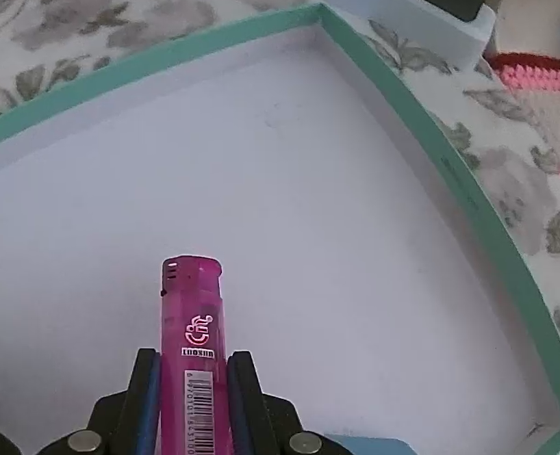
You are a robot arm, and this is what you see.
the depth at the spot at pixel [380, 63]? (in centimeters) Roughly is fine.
18 cm

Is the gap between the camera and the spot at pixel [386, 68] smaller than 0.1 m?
nope

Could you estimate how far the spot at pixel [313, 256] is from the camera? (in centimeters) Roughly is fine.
17 cm

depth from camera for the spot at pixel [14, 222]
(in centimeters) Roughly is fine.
17 cm

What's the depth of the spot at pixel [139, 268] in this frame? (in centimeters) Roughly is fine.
16 cm

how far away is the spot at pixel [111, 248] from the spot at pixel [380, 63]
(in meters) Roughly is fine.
0.15 m

